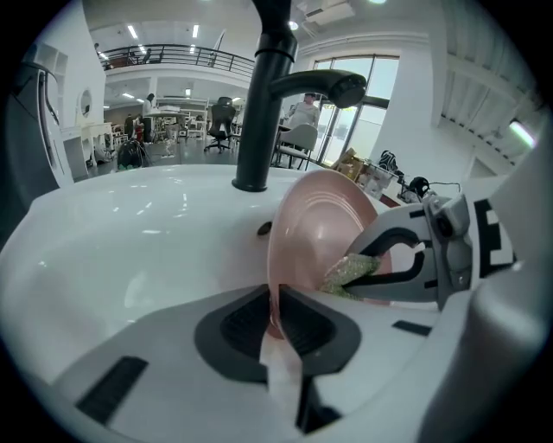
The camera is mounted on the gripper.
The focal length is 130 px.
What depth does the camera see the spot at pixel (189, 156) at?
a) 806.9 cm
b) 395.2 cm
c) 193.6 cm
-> c
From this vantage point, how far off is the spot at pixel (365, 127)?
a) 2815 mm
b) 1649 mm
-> a
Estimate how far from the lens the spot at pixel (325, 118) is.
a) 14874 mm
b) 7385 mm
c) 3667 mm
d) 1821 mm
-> c
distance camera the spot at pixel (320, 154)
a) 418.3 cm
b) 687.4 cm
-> a
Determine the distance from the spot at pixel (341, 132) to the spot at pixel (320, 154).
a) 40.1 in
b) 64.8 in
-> a
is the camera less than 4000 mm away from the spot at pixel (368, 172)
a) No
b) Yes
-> b
